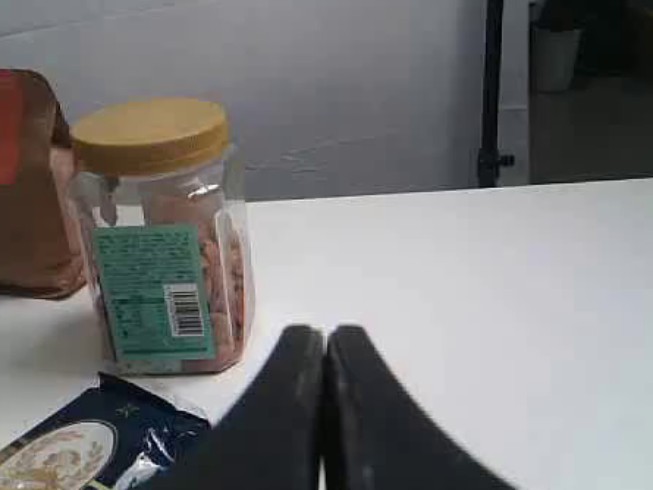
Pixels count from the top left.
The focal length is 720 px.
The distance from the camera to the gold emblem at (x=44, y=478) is 366 mm.
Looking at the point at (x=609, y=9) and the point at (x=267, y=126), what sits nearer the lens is the point at (x=267, y=126).
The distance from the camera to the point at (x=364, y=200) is 706 mm.
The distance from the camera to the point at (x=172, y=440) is 391 mm.
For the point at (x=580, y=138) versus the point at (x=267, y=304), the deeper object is the point at (x=580, y=138).
